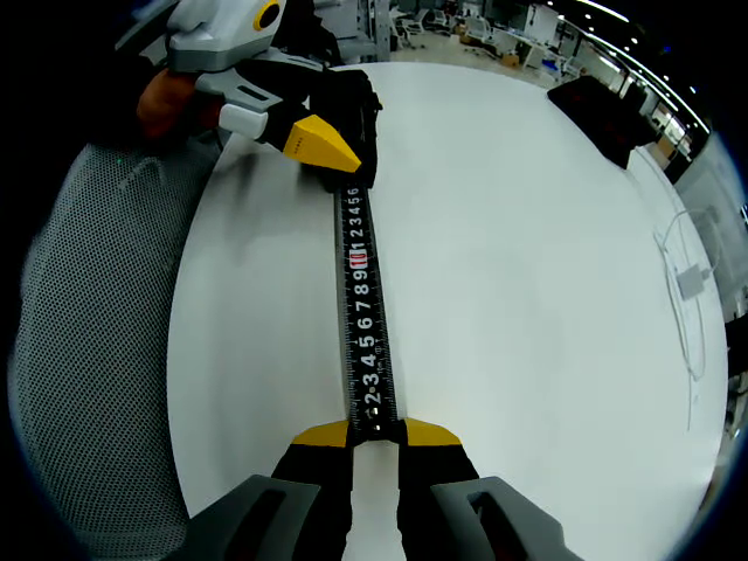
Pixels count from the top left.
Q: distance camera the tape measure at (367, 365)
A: 4.5 inches
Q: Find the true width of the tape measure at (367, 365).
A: 0.9 inches
